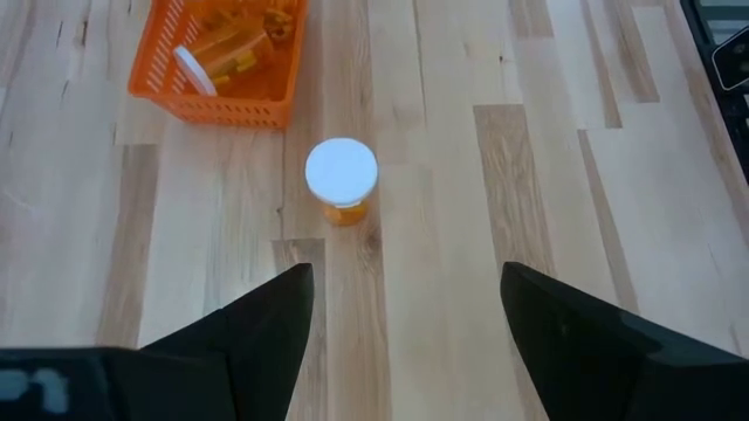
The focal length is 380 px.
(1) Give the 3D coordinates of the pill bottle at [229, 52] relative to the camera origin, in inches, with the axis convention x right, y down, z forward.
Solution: (-4.8, -5.2, 12.2)
